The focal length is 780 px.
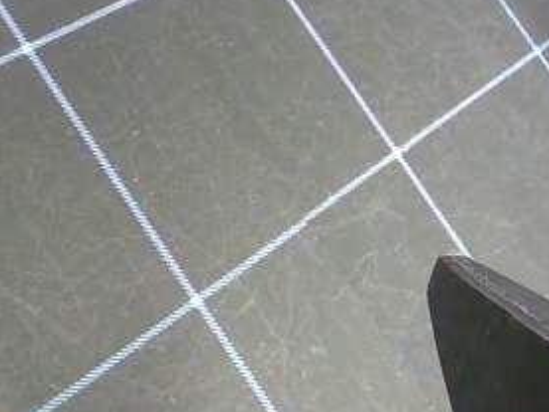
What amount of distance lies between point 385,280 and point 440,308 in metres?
0.159

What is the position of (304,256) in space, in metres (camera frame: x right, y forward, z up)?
(0.011, 0.295, -0.019)

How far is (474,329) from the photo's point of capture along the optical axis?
0.130 meters

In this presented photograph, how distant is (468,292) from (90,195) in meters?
0.166

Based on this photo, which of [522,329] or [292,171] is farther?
[292,171]

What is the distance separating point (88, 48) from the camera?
11.08 inches

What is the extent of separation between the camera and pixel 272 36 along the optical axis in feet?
1.037

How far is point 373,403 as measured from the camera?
291 mm

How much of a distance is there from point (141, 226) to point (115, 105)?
0.150 feet

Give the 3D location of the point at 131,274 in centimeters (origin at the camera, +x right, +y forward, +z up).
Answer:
(-4.9, 26.6, -2.3)

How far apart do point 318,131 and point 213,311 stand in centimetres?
8.7

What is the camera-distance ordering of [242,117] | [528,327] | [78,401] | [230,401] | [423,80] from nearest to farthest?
[528,327]
[78,401]
[230,401]
[242,117]
[423,80]

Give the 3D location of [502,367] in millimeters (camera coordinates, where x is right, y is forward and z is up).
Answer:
(34, 118, -24)

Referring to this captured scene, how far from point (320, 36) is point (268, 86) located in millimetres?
36

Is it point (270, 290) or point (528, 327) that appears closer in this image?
point (528, 327)

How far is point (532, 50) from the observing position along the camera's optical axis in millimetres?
375

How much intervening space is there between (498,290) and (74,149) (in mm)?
182

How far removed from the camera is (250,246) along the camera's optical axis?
0.942 ft

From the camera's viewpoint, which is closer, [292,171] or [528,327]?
[528,327]

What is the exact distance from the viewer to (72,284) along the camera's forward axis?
0.256 metres

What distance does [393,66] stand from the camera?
1.109ft

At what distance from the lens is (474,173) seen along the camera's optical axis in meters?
0.341

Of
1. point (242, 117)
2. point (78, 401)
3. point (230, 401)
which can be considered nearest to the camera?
point (78, 401)
